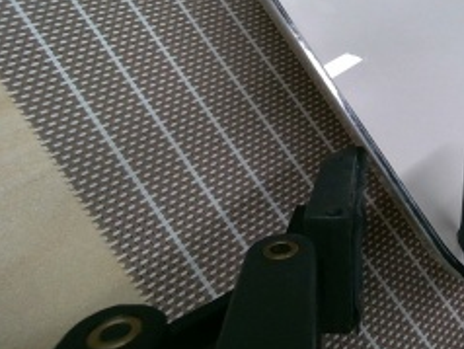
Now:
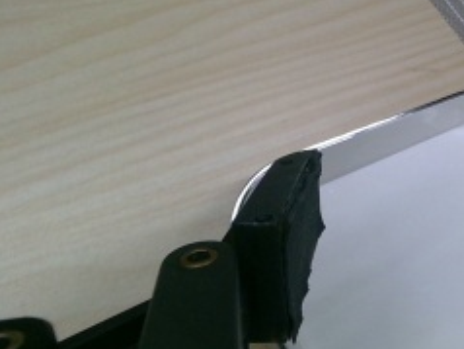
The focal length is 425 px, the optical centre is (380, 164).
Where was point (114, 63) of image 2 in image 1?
out of view
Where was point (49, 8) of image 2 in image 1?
out of view
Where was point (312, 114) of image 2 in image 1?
out of view
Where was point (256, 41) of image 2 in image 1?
out of view
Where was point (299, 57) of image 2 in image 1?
out of view
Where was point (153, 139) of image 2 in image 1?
out of view
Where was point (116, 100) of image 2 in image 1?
out of view
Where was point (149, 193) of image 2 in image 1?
out of view
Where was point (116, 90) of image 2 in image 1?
out of view
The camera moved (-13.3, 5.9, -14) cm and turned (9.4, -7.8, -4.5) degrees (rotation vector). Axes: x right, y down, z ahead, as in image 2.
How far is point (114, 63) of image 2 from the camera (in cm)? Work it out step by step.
Same point in image 1: out of view, so can't triangulate
Estimated depth: about 17.9 cm
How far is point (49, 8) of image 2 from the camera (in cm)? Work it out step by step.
Same point in image 1: out of view, so can't triangulate
Estimated depth: about 18.3 cm
